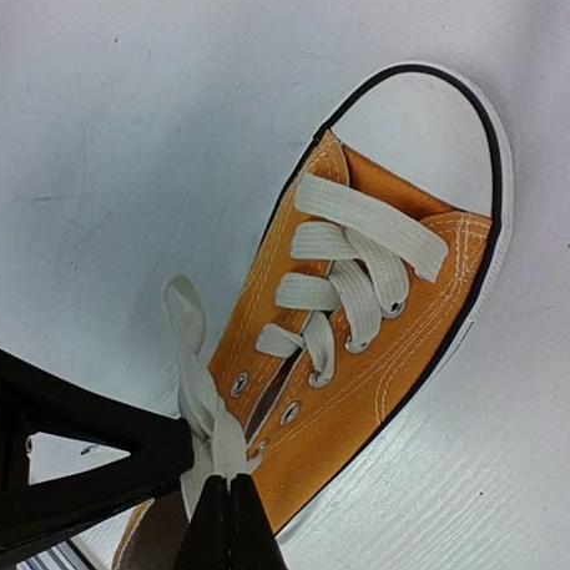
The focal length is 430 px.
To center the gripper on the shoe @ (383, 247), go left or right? Right!
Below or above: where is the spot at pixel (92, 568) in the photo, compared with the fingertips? The spot at pixel (92, 568) appears below the fingertips in the photo.
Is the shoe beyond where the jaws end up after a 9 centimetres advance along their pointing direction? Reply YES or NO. NO
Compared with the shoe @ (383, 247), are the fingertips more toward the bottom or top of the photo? The fingertips are closer to the bottom edge than the shoe @ (383, 247).
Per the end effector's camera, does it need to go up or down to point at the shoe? Up, toward the shoe.
